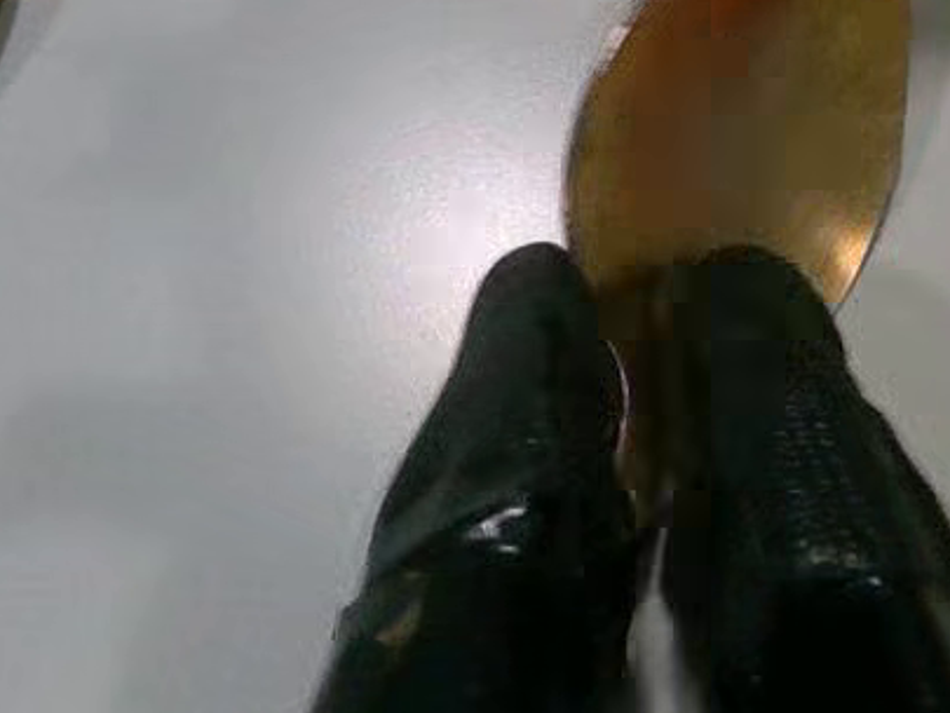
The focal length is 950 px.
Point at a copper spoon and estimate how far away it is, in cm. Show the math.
Position in the image: (751, 111)
Opposite edges: (606, 66), (847, 292)
Span in the image = √((847 − 606)² + (292 − 66)²) = 330 px
Actual span ≈ 4.1 cm
Depth = focal length × actual span / span in the image = 950 × 4.1 / 330 = 11.8 cm
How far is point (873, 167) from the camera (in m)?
0.120
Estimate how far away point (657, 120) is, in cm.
11.5
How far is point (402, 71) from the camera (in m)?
0.140
